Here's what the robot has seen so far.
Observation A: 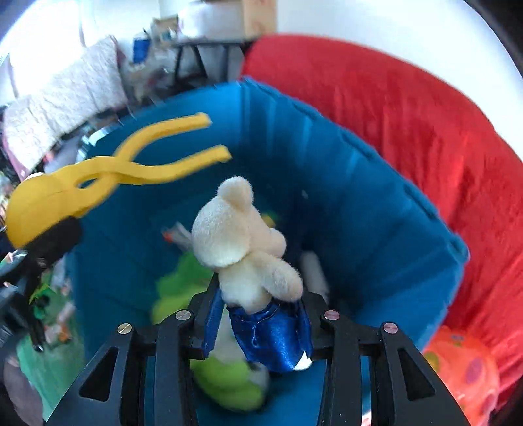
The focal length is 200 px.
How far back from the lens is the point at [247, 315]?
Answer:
3.5 inches.
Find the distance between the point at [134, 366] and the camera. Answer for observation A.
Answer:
1.9 inches.
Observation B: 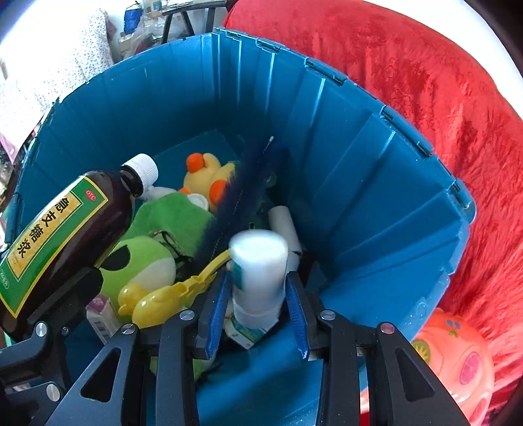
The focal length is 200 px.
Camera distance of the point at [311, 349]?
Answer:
2.4 inches.
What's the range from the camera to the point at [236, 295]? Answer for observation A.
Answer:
3.5 inches.
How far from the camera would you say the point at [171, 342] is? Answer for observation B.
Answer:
2.3 inches.
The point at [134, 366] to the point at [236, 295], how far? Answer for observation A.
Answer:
2.2 inches.
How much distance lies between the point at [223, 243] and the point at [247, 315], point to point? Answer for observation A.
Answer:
1.5 inches.
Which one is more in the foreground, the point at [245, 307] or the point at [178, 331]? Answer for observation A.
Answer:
The point at [178, 331].
